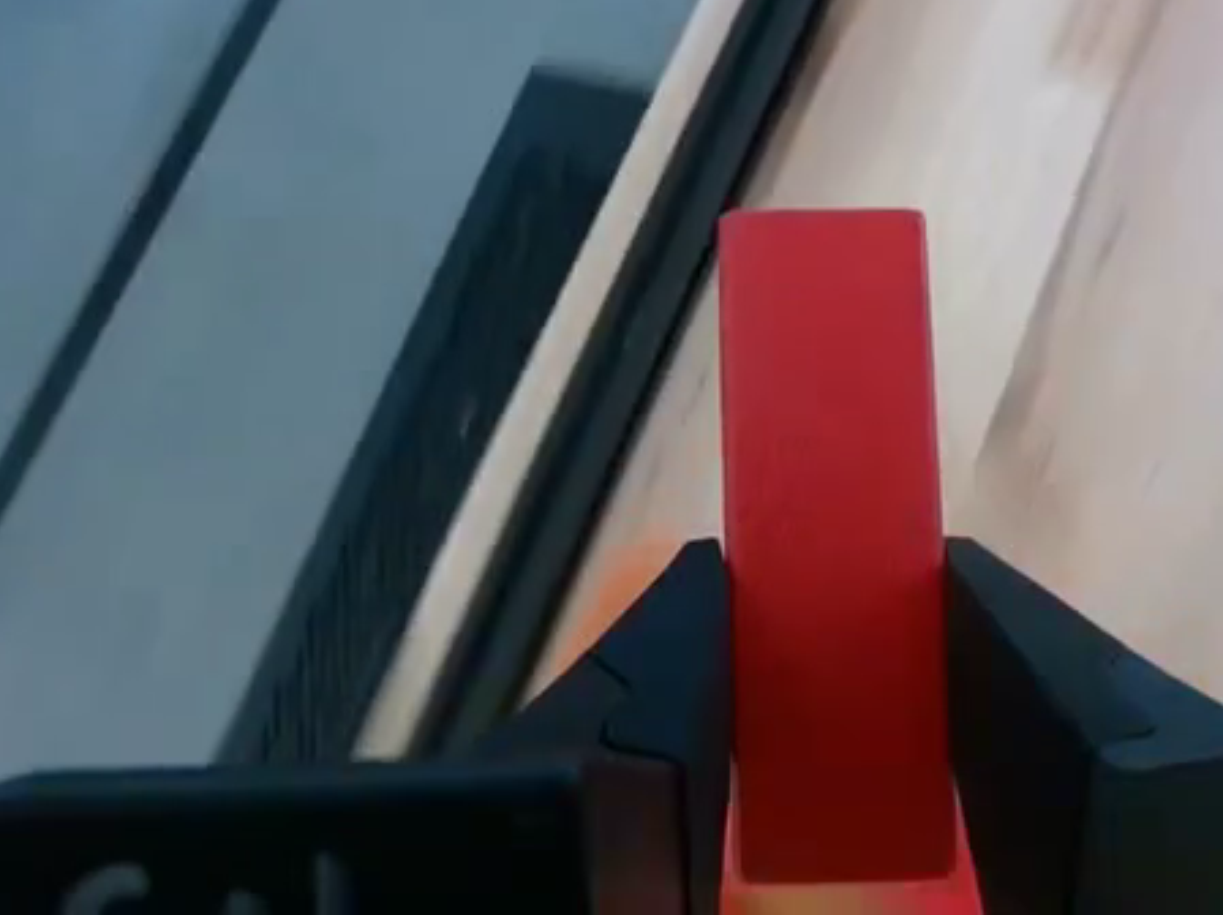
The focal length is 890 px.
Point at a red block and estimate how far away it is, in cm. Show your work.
Pixel: (823, 298)
Endpoints: (729, 550), (941, 541)
Apparent span = sqrt((941 - 729)**2 + (550 - 541)**2) = 212 px
True span ~ 2.4 cm
Distance from the camera = focal length * true span / apparent span = 890 * 2.4 / 212 = 10.1 cm
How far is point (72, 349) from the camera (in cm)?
144.8
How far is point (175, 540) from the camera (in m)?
1.29
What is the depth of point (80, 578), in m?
1.32
